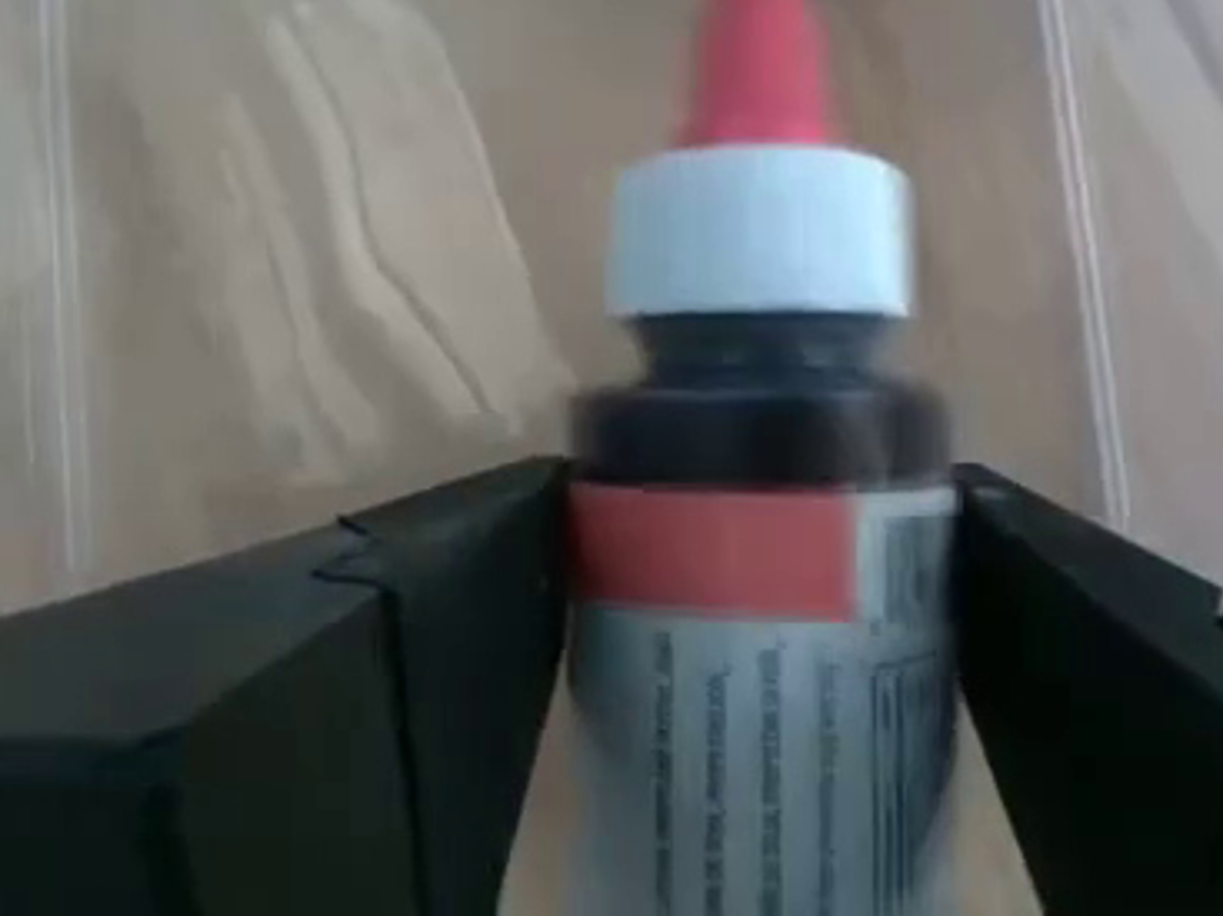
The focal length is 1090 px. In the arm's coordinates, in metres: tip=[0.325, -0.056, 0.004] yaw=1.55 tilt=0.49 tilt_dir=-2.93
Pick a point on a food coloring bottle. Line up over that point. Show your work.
Food coloring bottle: pixel (761, 431)
Spot straight below the gripper: (771, 502)
Offset right in the image ~ 0.000 m
Offset up in the image ~ 0.007 m
Image right, in the arm's axes = (cos(yaw), sin(yaw)) = (cos(1.55), sin(1.55)) = (0.021, 1.000)
Image up, in the arm's axes = (-sin(yaw), cos(yaw)) = (-1.000, 0.021)
Move = offset right * image right + offset up * image up = 0.000 * (0.021, 1.000) + 0.007 * (-1.000, 0.021) = (-0.007, 0.000) m
New position = tip + move = (0.325, -0.056) + (-0.007, 0.000) = (0.318, -0.056) m
Length of the move = sqrt((-0.007)**2 + 0.000**2) = 0.007 m
Lined up before moving (within 0.02 m)? 0.007 < 0.02, so yes
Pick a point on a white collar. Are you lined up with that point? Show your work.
White collar: pixel (761, 238)
Spot straight below the gripper: (771, 502)
Offset right in the image ~ 0.001 m
Offset up in the image ~ 0.023 m
Image right, in the arm's axes = (cos(yaw), sin(yaw)) = (cos(1.55), sin(1.55)) = (0.021, 1.000)
Image up, in the arm's axes = (-sin(yaw), cos(yaw)) = (-1.000, 0.021)
Move = offset right * image right + offset up * image up = 0.001 * (0.021, 1.000) + 0.023 * (-1.000, 0.021) = (-0.023, 0.001) m
New position = tip + move = (0.325, -0.056) + (-0.023, 0.001) = (0.302, -0.055) m
Length of the move = sqrt((-0.023)**2 + 0.001**2) = 0.023 m
Lined up (within 0.02 m)? 0.023 >= 0.02, so no
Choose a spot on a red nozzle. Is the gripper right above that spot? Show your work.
Red nozzle: pixel (751, 34)
Spot straight below the gripper: (771, 502)
Offset right in the image ~ -0.001 m
Offset up in the image ~ 0.042 m
Image right, in the arm's axes = (cos(yaw), sin(yaw)) = (cos(1.55), sin(1.55)) = (0.021, 1.000)
Image up, in the arm's axes = (-sin(yaw), cos(yaw)) = (-1.000, 0.021)
Move = offset right * image right + offset up * image up = -0.001 * (0.021, 1.000) + 0.042 * (-1.000, 0.021) = (-0.042, 0.000) m
New position = tip + move = (0.325, -0.056) + (-0.042, 0.000) = (0.283, -0.056) m
Length of the move = sqrt((-0.042)**2 + 0.000**2) = 0.042 m
Lined up (within 0.02 m)? 0.042 >= 0.02, so no
